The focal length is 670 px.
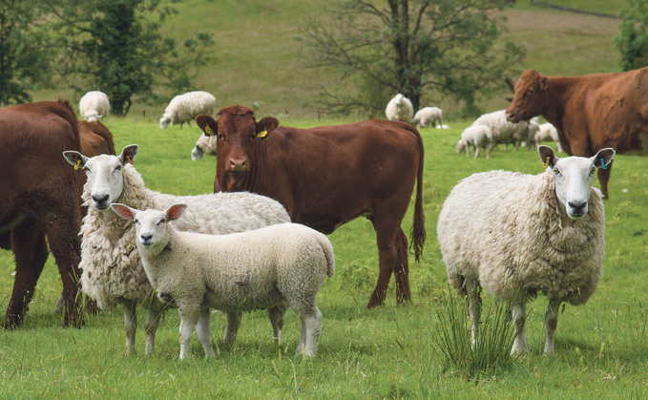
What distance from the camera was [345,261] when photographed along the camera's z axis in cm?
1153

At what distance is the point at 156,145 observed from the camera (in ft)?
61.9

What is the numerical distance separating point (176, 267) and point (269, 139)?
11.3 ft

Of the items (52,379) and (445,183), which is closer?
(52,379)

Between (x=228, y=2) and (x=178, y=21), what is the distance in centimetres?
980

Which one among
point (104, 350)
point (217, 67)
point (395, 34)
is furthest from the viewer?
point (217, 67)

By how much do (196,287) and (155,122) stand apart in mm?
22188

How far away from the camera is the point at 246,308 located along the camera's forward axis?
525cm

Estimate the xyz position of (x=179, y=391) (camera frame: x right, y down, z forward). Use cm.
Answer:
(-84, 112, 392)

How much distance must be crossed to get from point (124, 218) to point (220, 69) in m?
55.4

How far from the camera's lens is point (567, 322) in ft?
24.4

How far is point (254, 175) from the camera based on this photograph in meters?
7.83

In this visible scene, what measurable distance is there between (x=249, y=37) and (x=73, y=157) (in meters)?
61.6

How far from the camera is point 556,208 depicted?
550 centimetres

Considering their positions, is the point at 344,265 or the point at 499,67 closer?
the point at 344,265

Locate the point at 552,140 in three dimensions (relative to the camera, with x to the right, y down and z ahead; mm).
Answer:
(7948, -2062, 23328)

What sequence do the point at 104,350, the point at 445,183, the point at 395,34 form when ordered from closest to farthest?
the point at 104,350 < the point at 445,183 < the point at 395,34

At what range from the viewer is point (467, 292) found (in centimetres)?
664

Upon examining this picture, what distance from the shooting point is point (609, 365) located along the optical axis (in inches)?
193

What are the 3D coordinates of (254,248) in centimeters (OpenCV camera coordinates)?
(-54, 38, 518)

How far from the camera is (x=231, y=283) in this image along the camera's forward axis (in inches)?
201

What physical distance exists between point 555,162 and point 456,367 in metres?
1.96

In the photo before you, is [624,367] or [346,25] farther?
[346,25]
